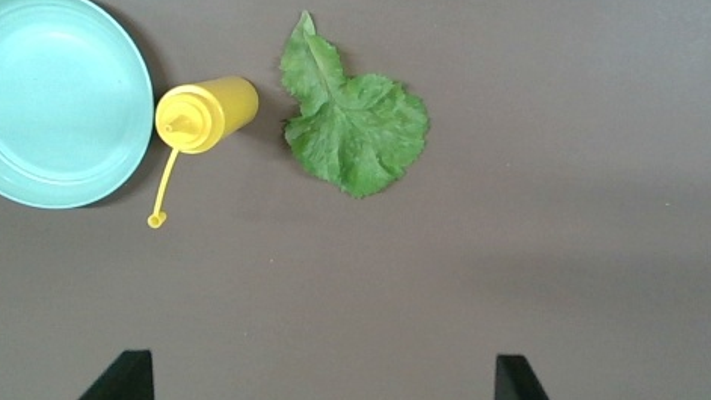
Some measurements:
### Calculate the tool-frame translation, excluding approach, that aligns the gripper with the yellow squeeze bottle. Reply in plain English.
Adjust 3.9 inches left and 2.4 inches up.

### What advance is still needed to bring the fingertips level with the yellow squeeze bottle? Reply in plain English.
Still 9.3 inches.

